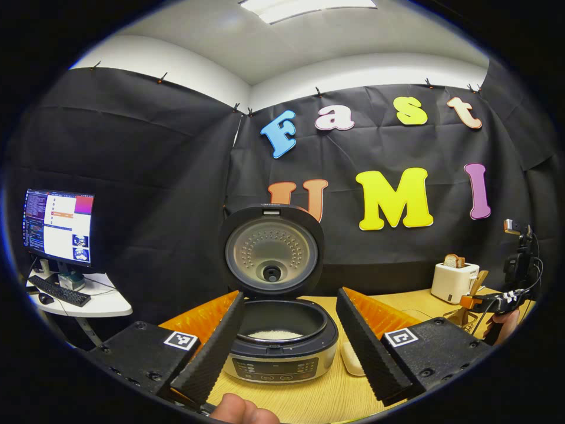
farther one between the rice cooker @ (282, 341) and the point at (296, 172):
The point at (296, 172).
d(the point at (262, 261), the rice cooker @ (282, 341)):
205 mm.
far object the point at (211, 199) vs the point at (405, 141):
The point at (211, 199).
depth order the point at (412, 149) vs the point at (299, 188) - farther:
The point at (299, 188).
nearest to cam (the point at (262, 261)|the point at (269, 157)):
The point at (262, 261).
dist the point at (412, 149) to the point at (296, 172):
593 mm.
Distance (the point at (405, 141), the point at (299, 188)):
582 mm.
